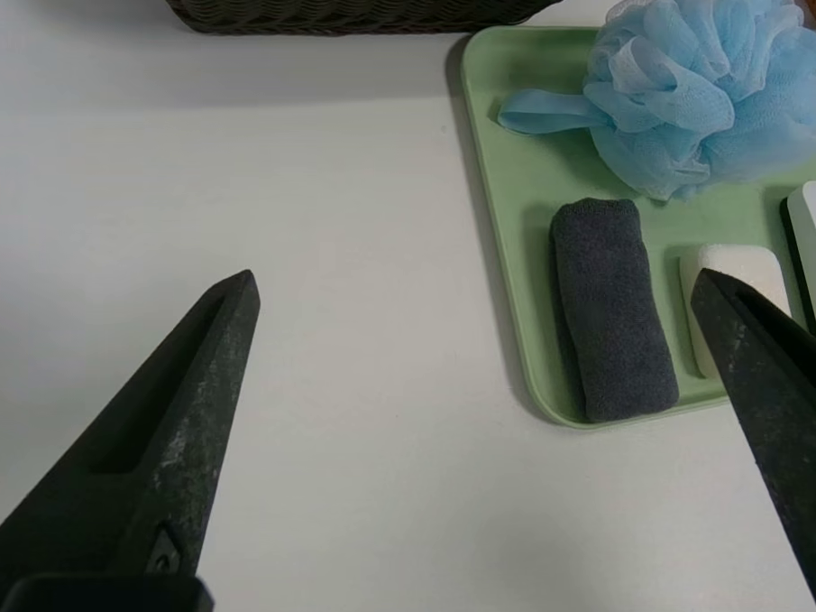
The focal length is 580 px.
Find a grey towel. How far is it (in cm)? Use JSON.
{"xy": [601, 257], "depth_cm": 32.8}
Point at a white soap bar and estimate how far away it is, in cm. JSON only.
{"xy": [746, 262], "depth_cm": 36.7}
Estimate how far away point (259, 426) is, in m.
0.306
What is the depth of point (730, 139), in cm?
31.5
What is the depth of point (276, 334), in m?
0.320
